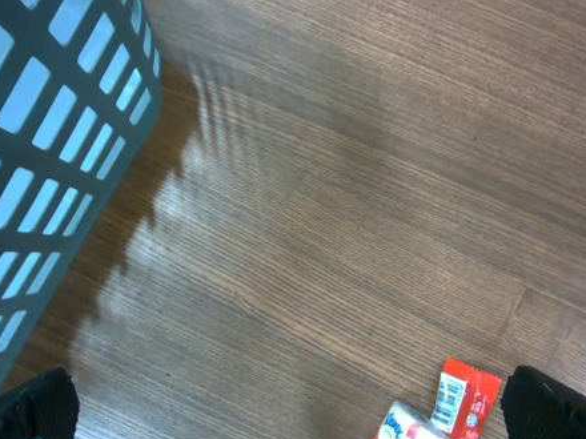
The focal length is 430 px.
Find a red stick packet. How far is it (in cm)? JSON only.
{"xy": [468, 393], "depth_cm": 27.0}
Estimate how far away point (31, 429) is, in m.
0.079
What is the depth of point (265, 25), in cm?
30.3
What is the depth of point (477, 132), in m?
0.293
